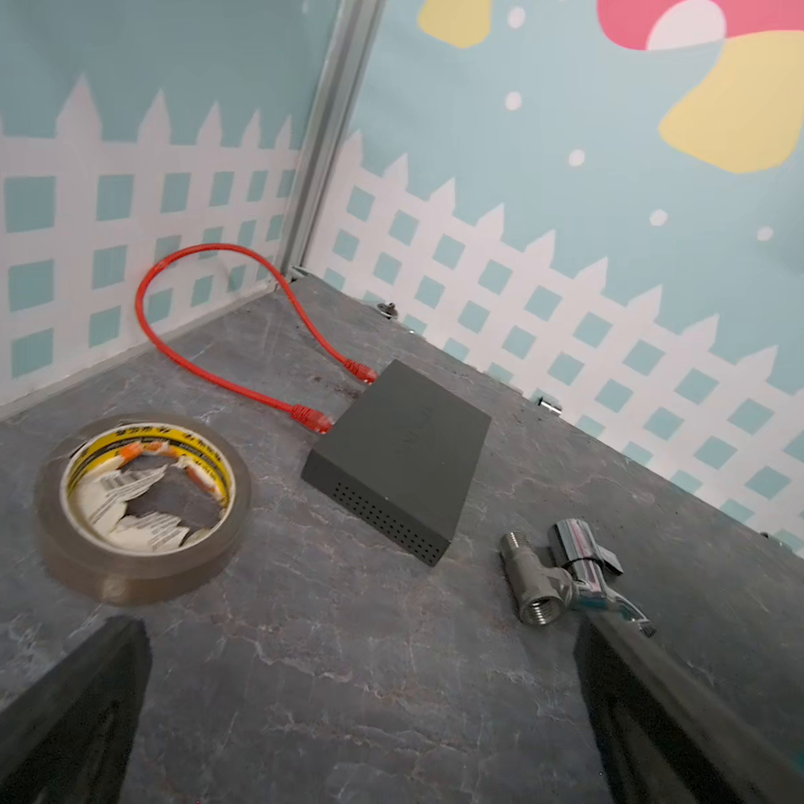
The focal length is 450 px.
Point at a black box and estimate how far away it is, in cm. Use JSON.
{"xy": [396, 459], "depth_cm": 30.7}
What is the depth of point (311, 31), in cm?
41.8
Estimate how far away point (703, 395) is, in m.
0.485
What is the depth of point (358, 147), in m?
0.515
